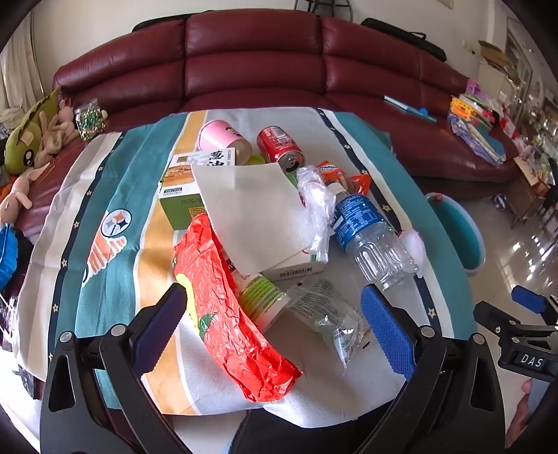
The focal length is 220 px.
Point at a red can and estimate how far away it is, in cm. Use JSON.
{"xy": [279, 147], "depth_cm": 32.0}
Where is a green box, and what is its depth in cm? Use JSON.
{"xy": [181, 199], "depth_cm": 23.7}
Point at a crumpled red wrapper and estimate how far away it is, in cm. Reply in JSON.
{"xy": [227, 307], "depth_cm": 15.5}
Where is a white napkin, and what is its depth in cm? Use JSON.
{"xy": [255, 210], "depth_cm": 24.0}
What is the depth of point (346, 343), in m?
0.159
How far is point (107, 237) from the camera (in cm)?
25.9
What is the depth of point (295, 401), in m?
0.155
